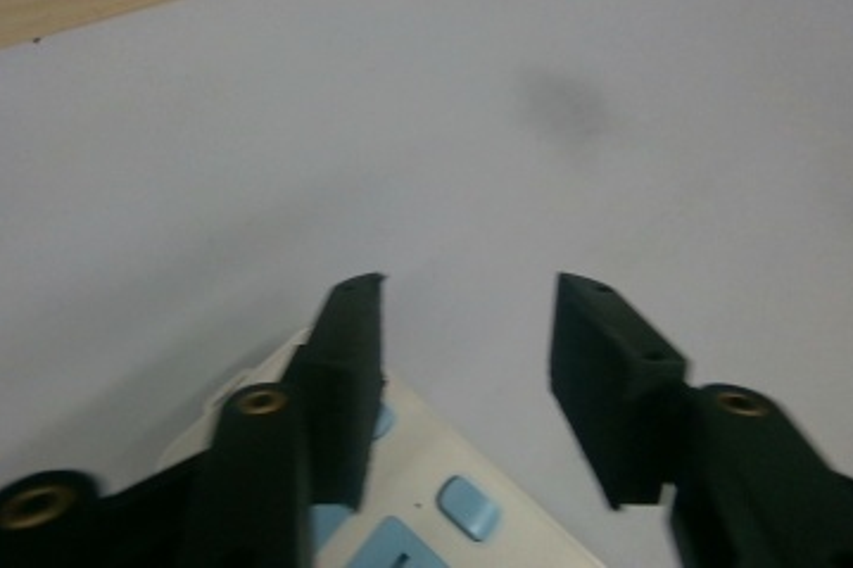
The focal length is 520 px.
| longest side of the blue switch located at column 466, row 505 | 2 centimeters. |
